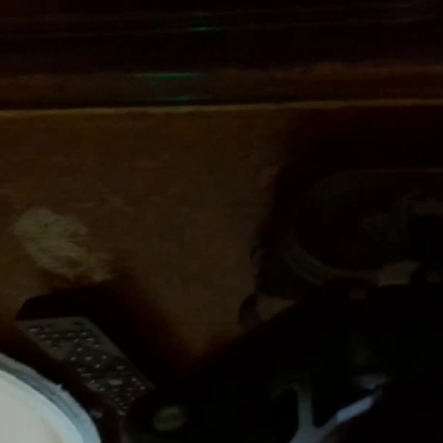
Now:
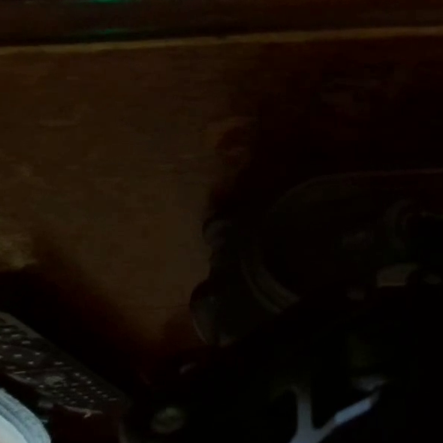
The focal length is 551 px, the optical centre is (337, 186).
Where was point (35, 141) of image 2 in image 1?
[128, 178]
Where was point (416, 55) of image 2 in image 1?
[425, 119]
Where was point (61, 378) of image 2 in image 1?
[119, 382]
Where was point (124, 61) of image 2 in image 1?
[203, 120]
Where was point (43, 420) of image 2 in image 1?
[96, 423]
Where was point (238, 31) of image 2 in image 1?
[290, 99]
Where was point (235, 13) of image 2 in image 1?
[288, 86]
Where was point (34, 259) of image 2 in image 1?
[111, 274]
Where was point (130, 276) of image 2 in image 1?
[186, 293]
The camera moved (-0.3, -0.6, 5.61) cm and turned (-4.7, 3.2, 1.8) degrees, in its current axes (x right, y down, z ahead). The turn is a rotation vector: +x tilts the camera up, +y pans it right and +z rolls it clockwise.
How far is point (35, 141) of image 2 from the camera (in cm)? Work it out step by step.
Same point in image 1: (128, 178)
Lens distortion: small
Corrected for the turn = (128, 178) rotated by (4.7, -3.2, -1.8) degrees = (90, 139)
Parallax in x = 90 − 35 = 55 px
Pixels from centre = 90 − 337 = -247 px
Depth = (focal length × move right − pixels from centre × move ahead) / parallax = (551 × (-0.3) − (-247) × 5.61) / 55 = (-165.3 − (-1385.67)) / 55 = 1220.37 / 55 = 22.2 cm
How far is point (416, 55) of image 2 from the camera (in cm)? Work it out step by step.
Same point in image 1: (425, 119)
Lens distortion: small
Corrected for the turn = (425, 119) rotated by (4.7, -3.2, -1.8) degrees = (392, 71)
Parallax in x = 392 − 416 = -24 px
Pixels from centre = 392 − 337 = 55 px
Depth = (focal length × move right − pixels from centre × move ahead) / parallax = (551 × (-0.3) − 55 × 5.61) / (-24) = (-165.3 − 308.55) / (-24) = -473.85 / (-24) = 19.7 cm
